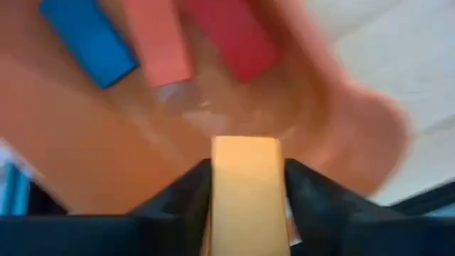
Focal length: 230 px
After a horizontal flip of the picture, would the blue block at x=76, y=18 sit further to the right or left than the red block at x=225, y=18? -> right
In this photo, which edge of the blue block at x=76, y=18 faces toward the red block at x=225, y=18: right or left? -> right
